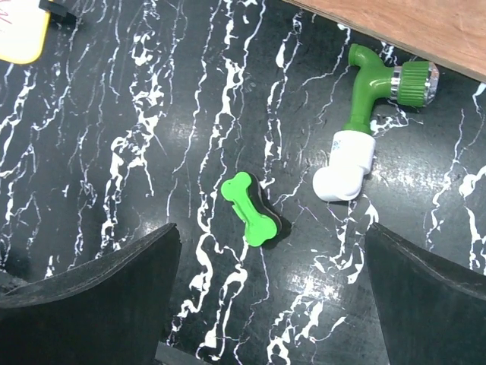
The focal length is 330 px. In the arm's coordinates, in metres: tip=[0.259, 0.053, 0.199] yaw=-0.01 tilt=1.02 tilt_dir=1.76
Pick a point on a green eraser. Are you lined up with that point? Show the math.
Green eraser: at (250, 207)
Where the gripper would land if it went straight down: (323, 223)
Gap right in the image ≈ -0.068 m
Gap up in the image ≈ 0.015 m
Image right, in the arm's axes = (cos(yaw), sin(yaw)) = (cos(-0.01), sin(-0.01)) = (1.000, -0.010)
Image up, in the arm's axes = (-sin(yaw), cos(yaw)) = (0.010, 1.000)
Move = gap right × image right + gap up × image up = -0.068 × (1.000, -0.010) + 0.015 × (0.010, 1.000) = (-0.068, 0.016) m
New position = tip + move = (0.259, 0.053) + (-0.068, 0.016) = (0.191, 0.069) m
Distance to move = √((-0.068)² + 0.016²) = 0.070 m
Lined up (within 0.02 m)? 0.070 ≥ 0.02, so no
